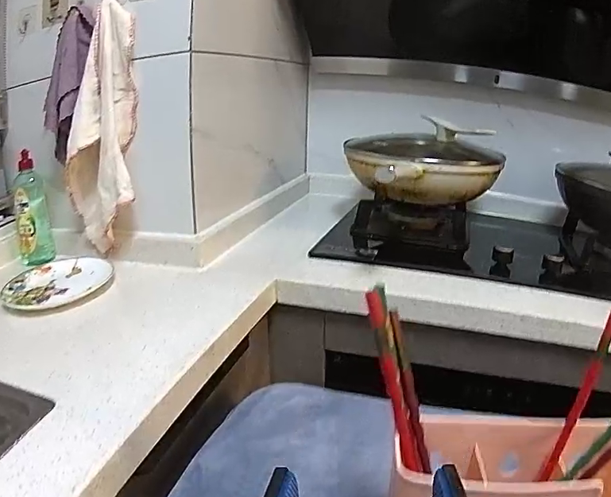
Of the plate located at (58,285) and the white counter located at (108,344), which lies nearer to the camera?
white counter
How far back from the lens is the green soap bottle located at (32,217)? Answer in millimetres. Roughly is fine. Number only.
842
Determine the distance from the plate located at (58,285) to the white counter located at (108,344). Answer in millimetres. Roughly is fine. Number only.
236
Farther one, the spot at pixel (506,359) or the spot at pixel (418,223)?
spot at pixel (418,223)
